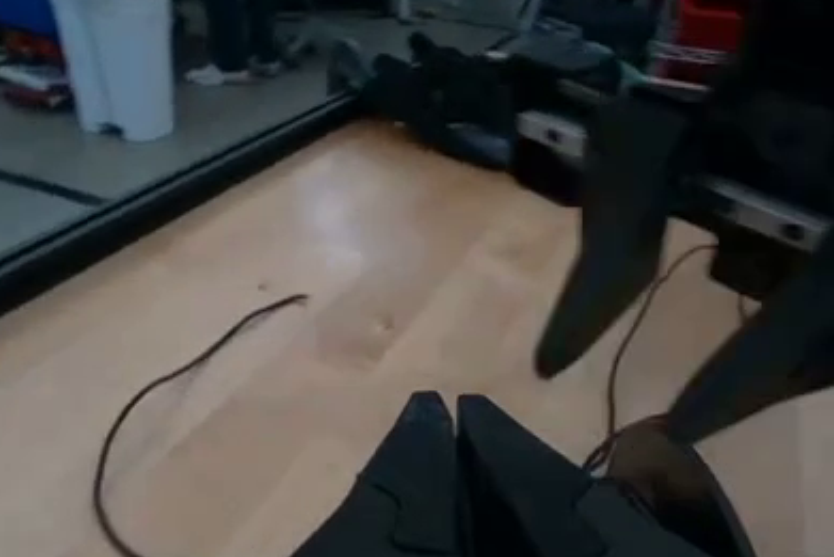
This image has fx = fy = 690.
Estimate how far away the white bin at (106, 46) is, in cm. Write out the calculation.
Physical size ≈ 38.9 cm
Edge pixels: (62, 47), (168, 45)
Apparent size = √((168 − 62)² + (47 − 45)²) = 106 px
Distance = focal length × physical size ÷ apparent size = 690 × 38.9 ÷ 106 = 253.2 cm
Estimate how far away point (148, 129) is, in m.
2.687
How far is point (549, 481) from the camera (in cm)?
7.5
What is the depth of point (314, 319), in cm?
33.5
